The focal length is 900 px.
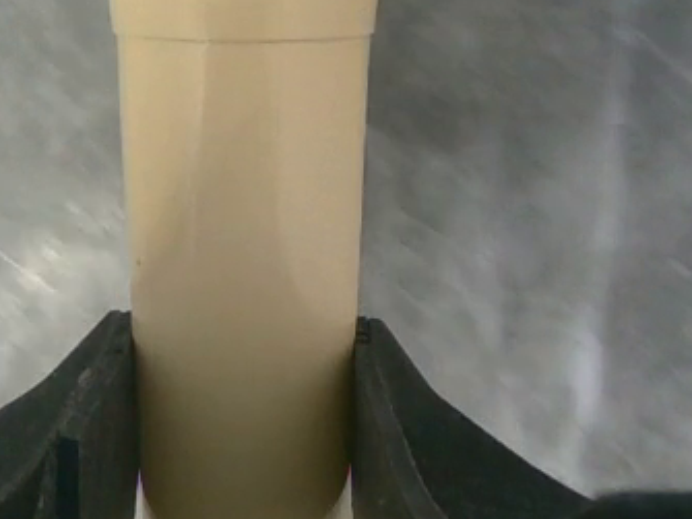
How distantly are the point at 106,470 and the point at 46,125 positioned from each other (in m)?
0.094

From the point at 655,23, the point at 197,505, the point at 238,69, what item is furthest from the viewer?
the point at 655,23

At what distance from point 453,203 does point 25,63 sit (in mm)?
89

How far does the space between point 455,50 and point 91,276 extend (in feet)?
0.282

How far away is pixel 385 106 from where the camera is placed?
176 mm

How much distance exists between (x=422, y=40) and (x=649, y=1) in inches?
1.73

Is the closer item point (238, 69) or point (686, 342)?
point (238, 69)

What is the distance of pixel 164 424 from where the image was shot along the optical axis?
4.94 inches

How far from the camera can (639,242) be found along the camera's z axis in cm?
18.6

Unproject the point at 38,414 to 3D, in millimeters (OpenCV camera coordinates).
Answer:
(-34, 17, 97)

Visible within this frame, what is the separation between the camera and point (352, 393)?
5.21 inches

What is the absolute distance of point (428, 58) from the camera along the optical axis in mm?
174

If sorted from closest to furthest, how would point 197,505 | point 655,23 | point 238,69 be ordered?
point 238,69
point 197,505
point 655,23

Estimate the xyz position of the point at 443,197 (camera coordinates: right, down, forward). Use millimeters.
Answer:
(19, -13, 181)

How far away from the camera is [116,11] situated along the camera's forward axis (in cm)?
11.2

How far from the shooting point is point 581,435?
197 mm

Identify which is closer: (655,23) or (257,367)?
(257,367)

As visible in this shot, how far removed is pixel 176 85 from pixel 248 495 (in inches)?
2.27

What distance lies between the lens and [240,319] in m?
0.117

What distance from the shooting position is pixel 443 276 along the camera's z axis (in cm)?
18.6

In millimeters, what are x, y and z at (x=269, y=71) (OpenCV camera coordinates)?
(-9, -23, 107)

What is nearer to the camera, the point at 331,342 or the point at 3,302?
the point at 331,342

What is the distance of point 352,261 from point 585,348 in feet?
0.281
